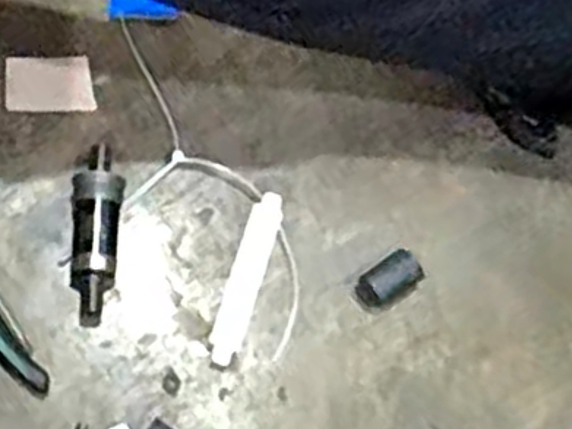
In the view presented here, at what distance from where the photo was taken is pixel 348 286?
673 millimetres

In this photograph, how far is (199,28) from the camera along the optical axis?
72.7 cm

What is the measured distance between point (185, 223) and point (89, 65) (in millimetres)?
139

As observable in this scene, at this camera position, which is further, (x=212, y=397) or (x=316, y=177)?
(x=316, y=177)

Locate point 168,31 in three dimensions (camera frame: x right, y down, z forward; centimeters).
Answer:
(-8.8, -13.8, 72.4)

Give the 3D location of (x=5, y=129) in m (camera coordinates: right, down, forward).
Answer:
(-0.201, -0.062, 0.672)

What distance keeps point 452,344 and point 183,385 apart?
0.184m

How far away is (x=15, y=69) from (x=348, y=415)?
13.30 inches

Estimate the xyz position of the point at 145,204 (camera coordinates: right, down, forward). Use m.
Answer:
(-0.098, -0.007, 0.669)

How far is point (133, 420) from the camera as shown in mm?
618

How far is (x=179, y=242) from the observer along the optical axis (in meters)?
0.662

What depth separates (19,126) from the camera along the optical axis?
0.674m

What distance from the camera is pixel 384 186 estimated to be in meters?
0.708

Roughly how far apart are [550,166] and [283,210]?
19.9cm

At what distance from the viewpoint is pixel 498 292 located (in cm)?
69.8

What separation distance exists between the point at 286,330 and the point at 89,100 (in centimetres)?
21.6

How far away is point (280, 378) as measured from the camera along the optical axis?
25.36 inches

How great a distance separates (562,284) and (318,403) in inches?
7.56

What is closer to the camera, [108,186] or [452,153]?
[108,186]

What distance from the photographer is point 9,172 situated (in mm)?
664
